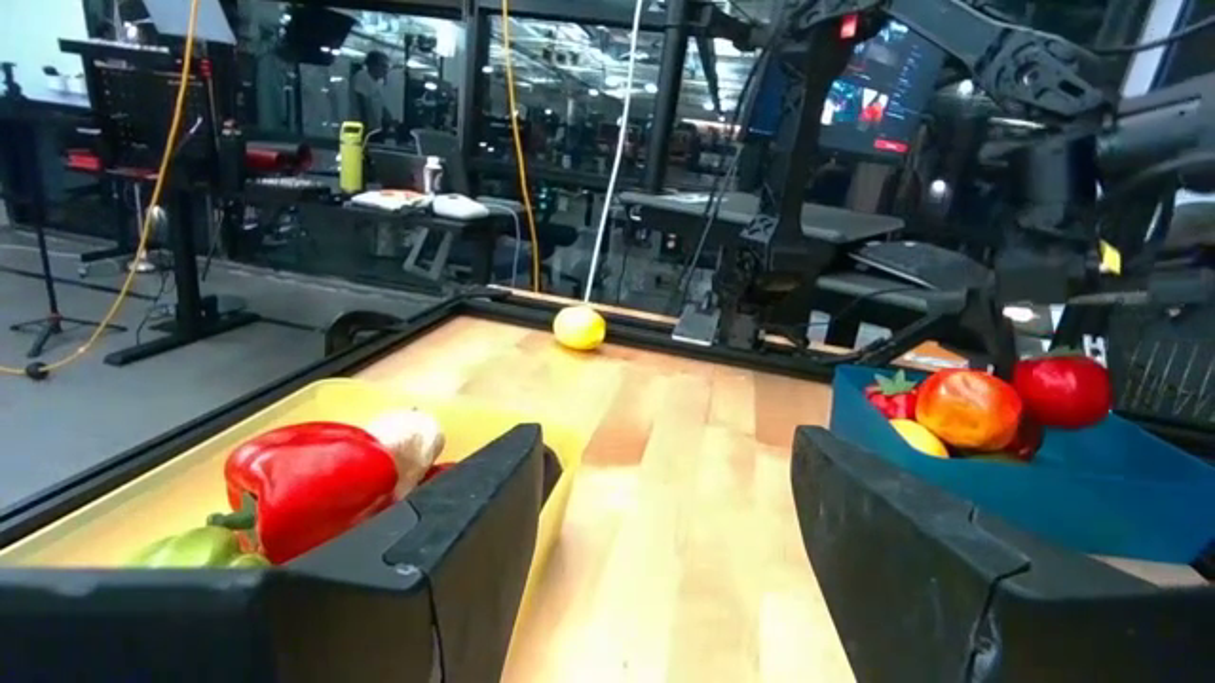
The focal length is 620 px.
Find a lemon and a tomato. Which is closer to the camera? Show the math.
Lemon: at (578, 327), depth ≈ 72.7 cm
Tomato: at (1060, 387), depth ≈ 47.8 cm
Depths: 47.8 < 72.7
Closer to the camera: tomato
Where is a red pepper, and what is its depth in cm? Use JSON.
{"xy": [312, 482], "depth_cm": 30.1}
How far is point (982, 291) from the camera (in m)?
0.506
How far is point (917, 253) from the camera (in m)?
1.211
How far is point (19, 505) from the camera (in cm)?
33.6
